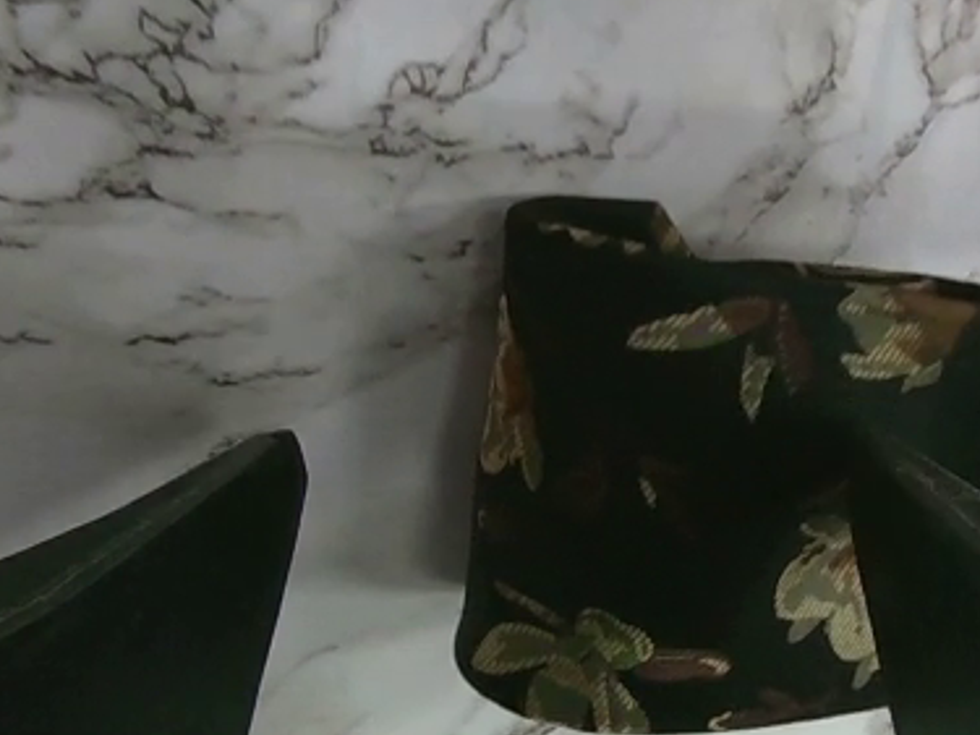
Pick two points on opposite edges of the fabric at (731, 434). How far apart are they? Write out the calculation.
Physical span ~ 7.2 cm
Edges: (674, 730), (765, 262)
Apparent span = sqrt((765 - 674)**2 + (730 - 262)**2) = 477 px
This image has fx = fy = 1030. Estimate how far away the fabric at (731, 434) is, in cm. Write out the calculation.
Distance from the camera = focal length * physical span / apparent span = 1030 * 7.2 / 477 = 15.5 cm
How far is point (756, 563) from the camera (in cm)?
15.1
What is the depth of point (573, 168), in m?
0.185
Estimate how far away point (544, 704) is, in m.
0.158
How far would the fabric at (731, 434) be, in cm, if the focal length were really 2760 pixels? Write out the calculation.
Distance from the camera = focal length * physical span / apparent span = 2760 * 7.2 / 477 = 41.7 cm
